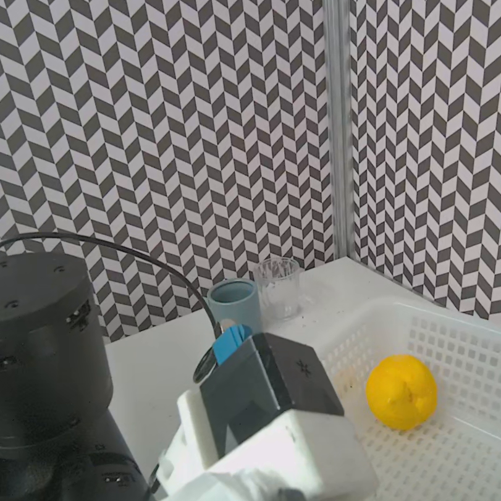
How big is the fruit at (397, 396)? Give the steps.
Physical span ≈ 7.2 cm
Edge pixels: (376, 417), (427, 367)
Apparent span = √((427 - 376)² + (417 - 367)²) = 71 px
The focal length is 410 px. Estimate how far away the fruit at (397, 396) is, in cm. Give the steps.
Depth = focal length · physical span / apparent span = 410 · 7.2 / 71 = 41.6 cm
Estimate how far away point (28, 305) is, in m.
0.15
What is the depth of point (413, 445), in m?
0.43
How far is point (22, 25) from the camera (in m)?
0.52
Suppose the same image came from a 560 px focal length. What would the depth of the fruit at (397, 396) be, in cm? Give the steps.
Depth = focal length · physical span / apparent span = 560 · 7.2 / 71 = 56.8 cm
